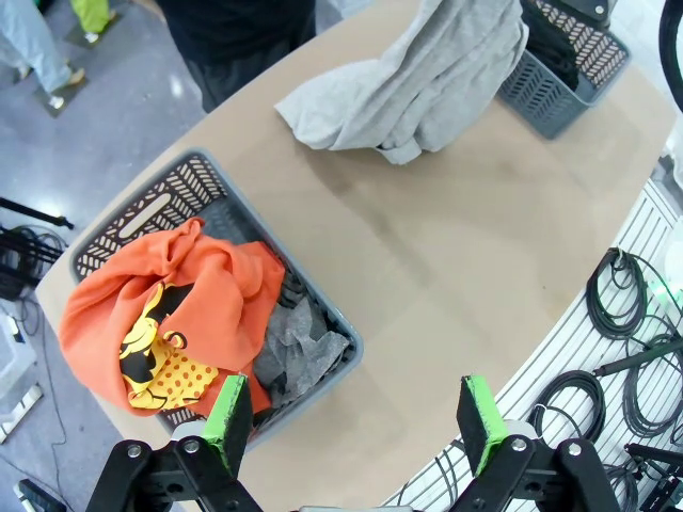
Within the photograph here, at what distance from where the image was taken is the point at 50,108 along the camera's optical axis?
5.129 ft

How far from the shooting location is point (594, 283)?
63.6 centimetres

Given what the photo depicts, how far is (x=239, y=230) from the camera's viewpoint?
1.695 feet

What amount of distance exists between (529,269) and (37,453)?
2.052 m

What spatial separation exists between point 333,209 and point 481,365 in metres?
0.295

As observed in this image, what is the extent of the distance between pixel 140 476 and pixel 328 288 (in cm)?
43.3

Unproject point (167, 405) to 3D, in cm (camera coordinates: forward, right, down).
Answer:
(32.4, -16.5, 14.3)

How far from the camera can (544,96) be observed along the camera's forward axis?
48.5 centimetres

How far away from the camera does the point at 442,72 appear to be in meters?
0.330

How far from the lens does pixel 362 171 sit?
1.776 feet

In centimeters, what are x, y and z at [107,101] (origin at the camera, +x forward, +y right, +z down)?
(154.5, -114.0, -75.4)

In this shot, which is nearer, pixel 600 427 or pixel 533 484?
pixel 533 484

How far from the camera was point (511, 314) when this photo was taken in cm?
49.9

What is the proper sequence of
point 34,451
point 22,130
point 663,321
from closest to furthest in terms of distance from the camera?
point 663,321
point 34,451
point 22,130

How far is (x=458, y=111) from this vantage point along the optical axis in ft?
1.361

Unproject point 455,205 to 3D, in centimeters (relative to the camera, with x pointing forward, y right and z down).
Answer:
(53.0, 16.3, -7.2)

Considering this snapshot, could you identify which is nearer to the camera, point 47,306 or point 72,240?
point 47,306

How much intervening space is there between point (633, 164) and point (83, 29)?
2.652 m

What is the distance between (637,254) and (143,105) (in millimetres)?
1904

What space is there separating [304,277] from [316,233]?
15.1 centimetres

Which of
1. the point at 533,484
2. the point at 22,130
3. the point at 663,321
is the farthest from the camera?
the point at 22,130

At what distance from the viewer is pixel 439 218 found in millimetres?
527
